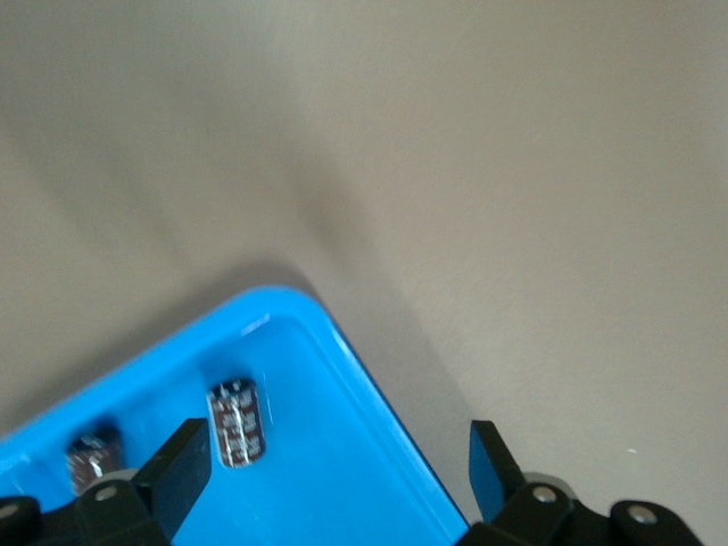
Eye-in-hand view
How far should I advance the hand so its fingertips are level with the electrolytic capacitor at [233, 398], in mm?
89 mm.
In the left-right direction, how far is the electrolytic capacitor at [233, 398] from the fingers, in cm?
Left by 6.7 cm.
